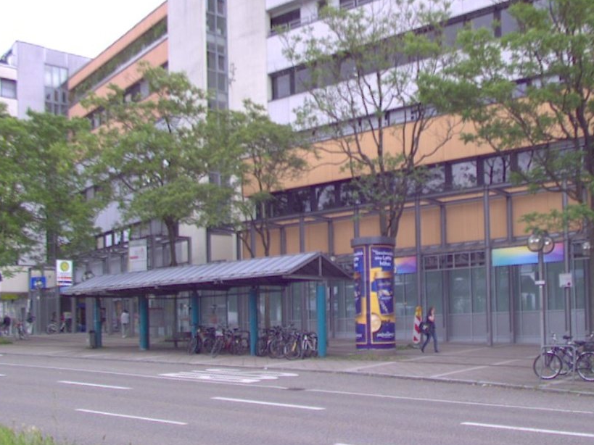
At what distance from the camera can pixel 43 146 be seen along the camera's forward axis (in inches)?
1621

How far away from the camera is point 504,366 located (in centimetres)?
2123

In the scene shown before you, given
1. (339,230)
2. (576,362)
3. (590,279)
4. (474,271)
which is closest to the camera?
(576,362)

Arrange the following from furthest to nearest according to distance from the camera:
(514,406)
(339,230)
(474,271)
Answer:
(339,230), (474,271), (514,406)

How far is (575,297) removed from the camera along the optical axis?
2892cm

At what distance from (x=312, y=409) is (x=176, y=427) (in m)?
3.34

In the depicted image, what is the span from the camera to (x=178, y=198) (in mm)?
29704

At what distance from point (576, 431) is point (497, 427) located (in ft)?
3.74

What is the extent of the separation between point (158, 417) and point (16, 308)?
5782 centimetres

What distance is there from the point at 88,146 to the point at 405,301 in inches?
651

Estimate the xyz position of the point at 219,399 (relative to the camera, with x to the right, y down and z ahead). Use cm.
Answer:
(-159, 360, 1506)

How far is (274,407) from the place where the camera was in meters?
13.5

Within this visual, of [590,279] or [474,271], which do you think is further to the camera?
[474,271]

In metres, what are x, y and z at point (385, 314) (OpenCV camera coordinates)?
(3.11, 3.10, 24.81)

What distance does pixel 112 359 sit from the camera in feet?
94.8

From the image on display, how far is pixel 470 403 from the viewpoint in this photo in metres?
14.3

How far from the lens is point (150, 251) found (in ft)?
142

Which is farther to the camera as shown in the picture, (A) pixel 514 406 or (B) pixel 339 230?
(B) pixel 339 230

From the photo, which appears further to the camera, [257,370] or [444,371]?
[257,370]

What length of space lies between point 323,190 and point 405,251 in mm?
9130

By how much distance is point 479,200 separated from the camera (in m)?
32.1

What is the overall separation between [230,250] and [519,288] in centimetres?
2041

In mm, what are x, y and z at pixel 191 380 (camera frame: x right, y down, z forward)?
(-2987, 4417, 20903)
